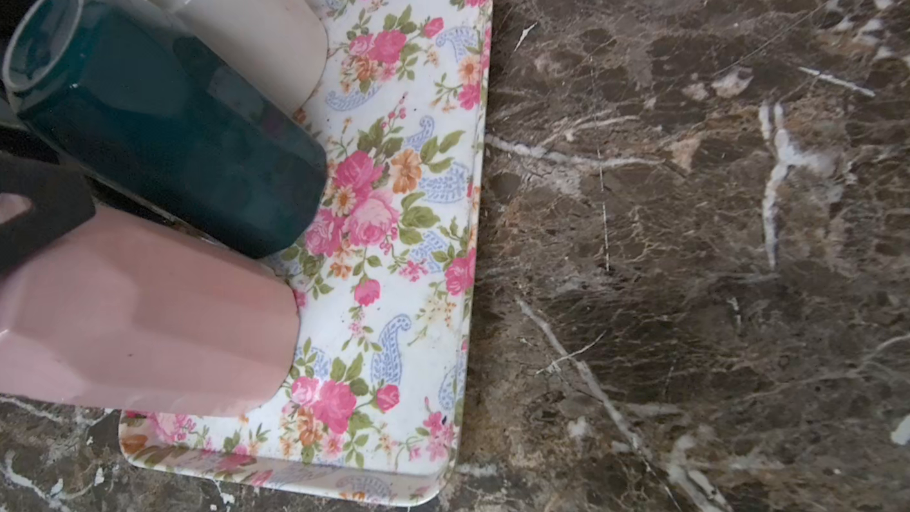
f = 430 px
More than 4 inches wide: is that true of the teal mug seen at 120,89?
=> no
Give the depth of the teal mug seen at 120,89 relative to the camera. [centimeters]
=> around 16.6 centimeters
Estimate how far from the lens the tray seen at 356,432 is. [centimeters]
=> around 21.5 centimeters
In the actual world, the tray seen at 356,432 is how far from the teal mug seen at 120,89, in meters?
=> around 0.163 meters
